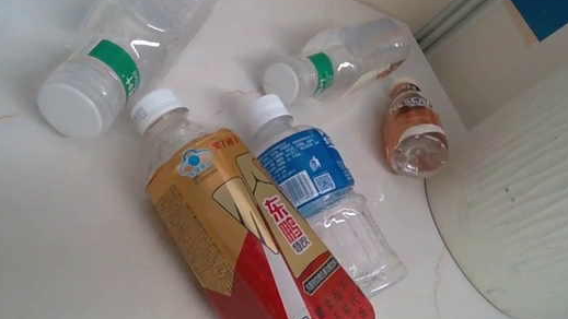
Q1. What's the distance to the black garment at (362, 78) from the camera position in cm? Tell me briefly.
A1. There isn't a black garment in this view.

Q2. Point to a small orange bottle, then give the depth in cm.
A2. (413, 137), 41.7 centimetres

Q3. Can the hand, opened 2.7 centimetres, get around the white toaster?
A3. I can't spot any white toaster.

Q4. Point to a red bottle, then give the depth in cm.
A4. (256, 268), 21.5 centimetres

